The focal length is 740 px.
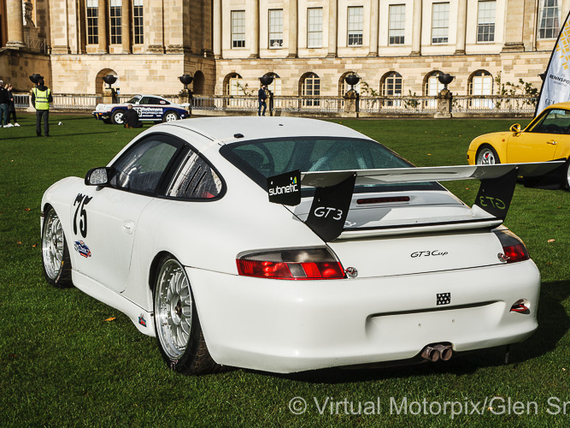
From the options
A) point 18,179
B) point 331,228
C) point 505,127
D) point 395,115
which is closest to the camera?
point 331,228

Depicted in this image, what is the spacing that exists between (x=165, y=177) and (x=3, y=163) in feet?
43.9

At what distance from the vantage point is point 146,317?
4.58 metres

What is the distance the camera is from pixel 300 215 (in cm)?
389

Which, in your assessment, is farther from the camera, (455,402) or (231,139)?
(231,139)

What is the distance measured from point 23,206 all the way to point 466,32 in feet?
159

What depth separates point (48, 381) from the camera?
13.6 ft

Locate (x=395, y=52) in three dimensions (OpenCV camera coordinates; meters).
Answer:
(8.42, -12.30, 56.34)

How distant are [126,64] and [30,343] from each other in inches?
2119

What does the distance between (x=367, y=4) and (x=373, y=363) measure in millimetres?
55828

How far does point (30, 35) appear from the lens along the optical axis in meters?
58.3

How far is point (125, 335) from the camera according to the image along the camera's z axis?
16.4ft

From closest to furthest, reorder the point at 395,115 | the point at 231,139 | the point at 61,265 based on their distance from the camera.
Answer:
the point at 231,139 → the point at 61,265 → the point at 395,115

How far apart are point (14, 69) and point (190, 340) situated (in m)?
54.8

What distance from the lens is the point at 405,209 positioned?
13.4 ft

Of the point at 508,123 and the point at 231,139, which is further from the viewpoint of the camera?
the point at 508,123

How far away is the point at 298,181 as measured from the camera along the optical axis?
3552 mm

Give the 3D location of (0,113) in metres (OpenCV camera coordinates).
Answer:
(-11.63, -4.11, 30.36)

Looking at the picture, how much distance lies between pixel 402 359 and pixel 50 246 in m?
3.68

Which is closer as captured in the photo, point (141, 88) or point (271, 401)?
point (271, 401)

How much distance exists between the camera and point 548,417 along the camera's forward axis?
3.74 metres

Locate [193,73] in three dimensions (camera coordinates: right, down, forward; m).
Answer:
(-6.97, -10.72, 56.46)

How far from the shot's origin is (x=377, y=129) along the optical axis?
29.9 m
